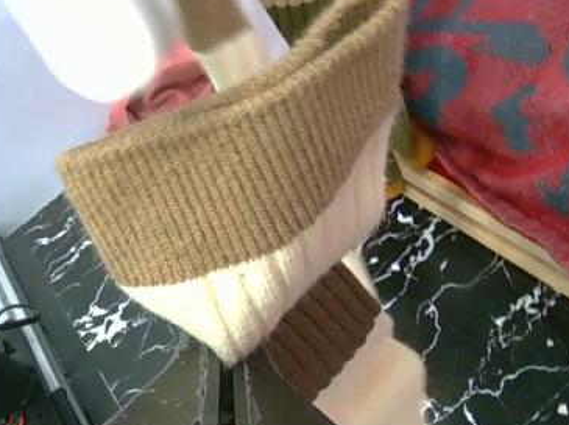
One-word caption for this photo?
Socks
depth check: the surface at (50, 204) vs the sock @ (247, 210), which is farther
The surface at (50, 204).
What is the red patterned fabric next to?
The red patterned fabric is next to a light wooden edge above the black marbled surface.
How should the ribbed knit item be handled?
Grip the soft fabric gently and avoid snagging or overstretching the knit.
